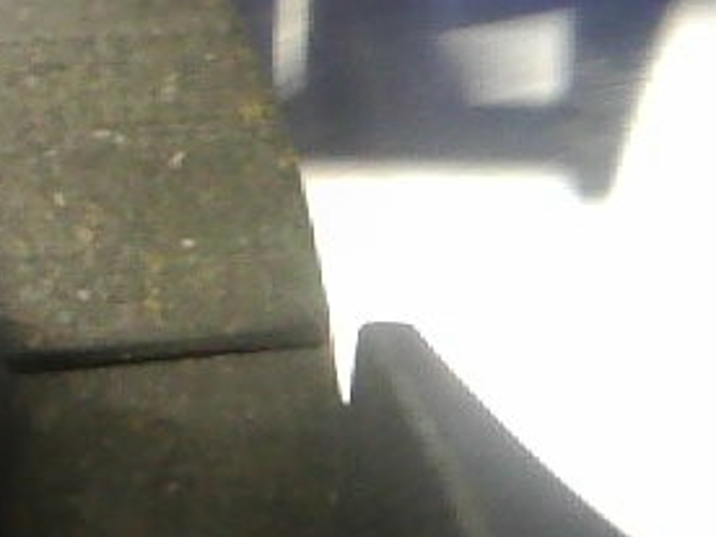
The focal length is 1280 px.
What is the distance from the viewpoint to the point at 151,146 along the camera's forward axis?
128mm

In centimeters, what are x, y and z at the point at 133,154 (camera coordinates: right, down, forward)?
(-2.3, -1.1, 12.8)

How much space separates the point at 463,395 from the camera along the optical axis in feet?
0.361

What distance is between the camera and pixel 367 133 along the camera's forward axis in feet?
1.503

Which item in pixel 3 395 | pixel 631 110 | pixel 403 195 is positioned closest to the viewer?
pixel 3 395

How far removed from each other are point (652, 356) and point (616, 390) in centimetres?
1.8

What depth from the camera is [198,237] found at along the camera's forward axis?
0.410 feet

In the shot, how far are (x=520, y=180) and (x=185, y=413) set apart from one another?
355mm

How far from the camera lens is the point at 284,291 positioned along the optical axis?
0.124m

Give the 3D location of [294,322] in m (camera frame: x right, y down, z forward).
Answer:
(-0.006, 0.005, 0.123)

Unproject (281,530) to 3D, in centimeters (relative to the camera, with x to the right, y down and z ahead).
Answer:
(-0.7, 2.3, 11.9)

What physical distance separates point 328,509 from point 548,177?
359mm

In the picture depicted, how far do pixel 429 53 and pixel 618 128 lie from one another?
0.075 m

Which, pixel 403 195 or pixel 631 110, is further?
pixel 631 110

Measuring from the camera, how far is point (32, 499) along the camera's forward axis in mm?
116

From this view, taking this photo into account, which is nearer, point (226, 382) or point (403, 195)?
point (226, 382)

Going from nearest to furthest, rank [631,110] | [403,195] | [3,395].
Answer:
[3,395]
[403,195]
[631,110]

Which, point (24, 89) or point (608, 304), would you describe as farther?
point (608, 304)

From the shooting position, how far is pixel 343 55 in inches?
18.82

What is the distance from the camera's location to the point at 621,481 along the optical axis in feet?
1.440

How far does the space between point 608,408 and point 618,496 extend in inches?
1.12

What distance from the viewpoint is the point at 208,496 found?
11.8cm

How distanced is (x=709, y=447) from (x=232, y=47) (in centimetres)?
34.9
